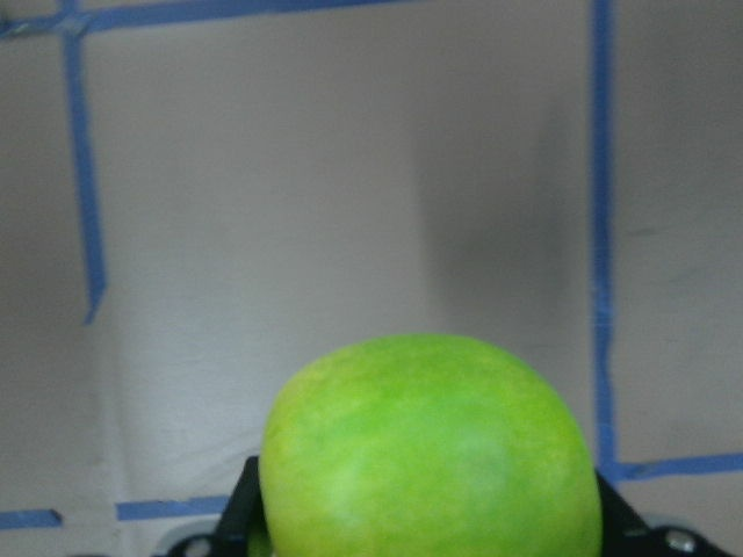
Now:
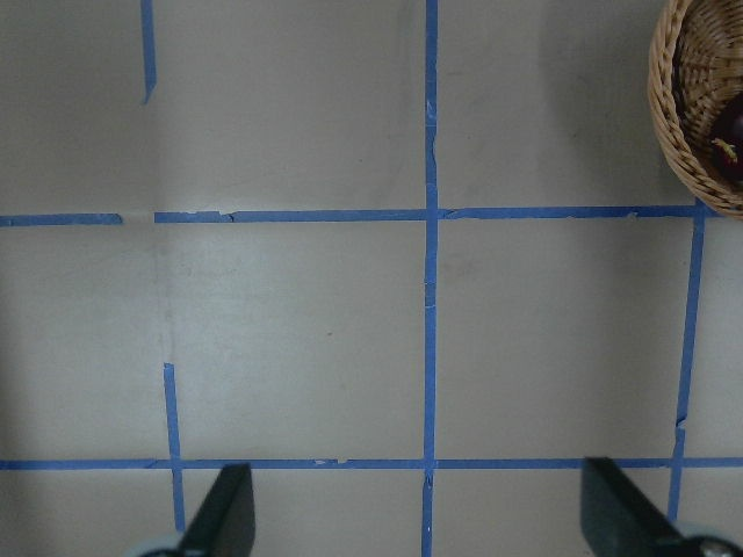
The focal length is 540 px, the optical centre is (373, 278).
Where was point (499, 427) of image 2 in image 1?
out of view
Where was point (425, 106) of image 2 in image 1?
[587, 292]
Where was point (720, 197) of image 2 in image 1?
out of view
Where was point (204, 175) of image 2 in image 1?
[202, 437]
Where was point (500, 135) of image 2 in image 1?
[724, 332]
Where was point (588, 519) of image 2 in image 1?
on the gripper
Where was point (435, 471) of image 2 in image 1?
out of view
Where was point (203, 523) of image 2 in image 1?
on the gripper
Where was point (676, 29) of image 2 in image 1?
out of view
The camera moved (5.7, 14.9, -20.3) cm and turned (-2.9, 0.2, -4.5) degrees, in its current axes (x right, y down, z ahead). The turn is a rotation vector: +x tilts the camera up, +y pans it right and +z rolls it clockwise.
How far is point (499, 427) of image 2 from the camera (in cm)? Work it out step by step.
In image 1: out of view, so can't triangulate
Estimated depth: about 50.9 cm
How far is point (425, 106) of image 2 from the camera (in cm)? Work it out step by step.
In image 1: (587, 292)
Lens distortion: small
Corrected for the turn = (587, 292) rotated by (2.9, -0.2, 4.5) degrees = (584, 281)
Disparity in y = 281 - 106 = 175 px
Pixels from centre = 281 - 278 = 3 px
Depth = (focal length * move down - pixels from centre * move ahead) / disparity = (540 * 14.9 - 3 * (-20.3)) / 175 = (8046 - (-60.9)) / 175 = 8106.9 / 175 = 46.3 cm
